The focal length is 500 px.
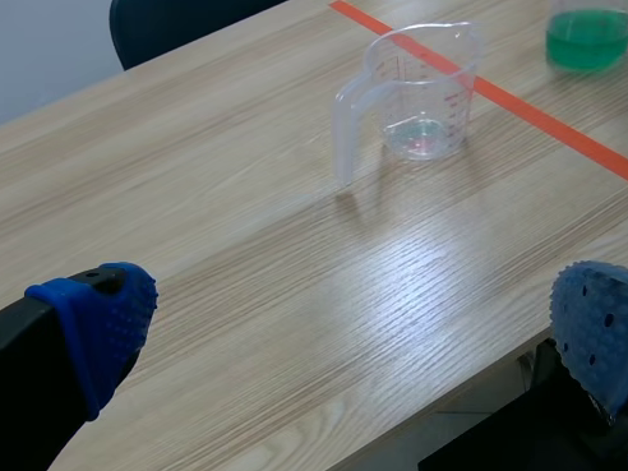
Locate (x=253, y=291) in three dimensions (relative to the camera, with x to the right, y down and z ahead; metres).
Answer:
(-0.046, 0.043, 0.380)

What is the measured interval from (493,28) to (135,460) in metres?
0.557

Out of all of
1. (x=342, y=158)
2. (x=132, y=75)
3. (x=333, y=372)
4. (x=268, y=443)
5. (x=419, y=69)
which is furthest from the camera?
(x=132, y=75)

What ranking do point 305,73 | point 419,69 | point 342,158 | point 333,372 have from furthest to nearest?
point 305,73, point 419,69, point 342,158, point 333,372

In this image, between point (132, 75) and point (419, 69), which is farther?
point (132, 75)

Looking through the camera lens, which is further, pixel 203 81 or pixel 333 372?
pixel 203 81

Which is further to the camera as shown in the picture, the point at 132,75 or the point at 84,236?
the point at 132,75

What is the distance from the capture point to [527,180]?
40.6 cm

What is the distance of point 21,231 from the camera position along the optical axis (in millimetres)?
483

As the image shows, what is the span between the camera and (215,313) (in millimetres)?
374

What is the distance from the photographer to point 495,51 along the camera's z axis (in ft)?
1.778

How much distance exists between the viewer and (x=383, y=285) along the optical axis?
1.190 ft

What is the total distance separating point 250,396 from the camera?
322 millimetres

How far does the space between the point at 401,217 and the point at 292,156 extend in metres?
0.134

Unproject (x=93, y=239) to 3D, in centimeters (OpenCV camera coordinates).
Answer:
(-20.1, 0.4, 45.6)

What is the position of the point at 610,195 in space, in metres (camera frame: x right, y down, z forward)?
(0.225, -0.030, 0.379)

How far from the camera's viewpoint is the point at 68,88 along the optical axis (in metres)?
0.945

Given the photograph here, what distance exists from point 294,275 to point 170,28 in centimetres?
48.4

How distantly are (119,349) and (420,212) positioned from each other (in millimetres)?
335

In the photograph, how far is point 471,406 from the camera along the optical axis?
1002 mm

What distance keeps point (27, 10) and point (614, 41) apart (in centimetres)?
87.6

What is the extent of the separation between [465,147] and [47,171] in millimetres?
434

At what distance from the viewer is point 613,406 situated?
0.085 metres
